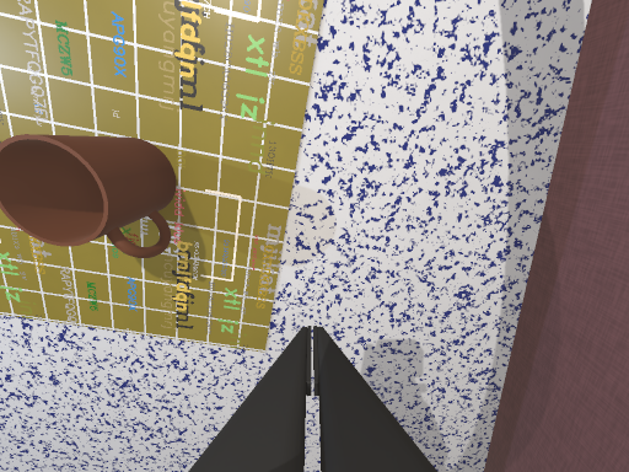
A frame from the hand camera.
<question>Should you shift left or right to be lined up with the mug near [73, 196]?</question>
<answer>left</answer>
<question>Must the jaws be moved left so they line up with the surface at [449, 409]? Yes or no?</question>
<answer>no</answer>
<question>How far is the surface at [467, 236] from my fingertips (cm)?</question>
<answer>27.7 cm</answer>
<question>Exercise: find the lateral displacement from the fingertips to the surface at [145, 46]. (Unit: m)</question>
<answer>0.150 m to the left</answer>
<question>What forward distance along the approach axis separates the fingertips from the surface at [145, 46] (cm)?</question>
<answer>19.5 cm</answer>
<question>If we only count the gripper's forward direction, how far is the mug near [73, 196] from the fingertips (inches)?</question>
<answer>6.2 in</answer>
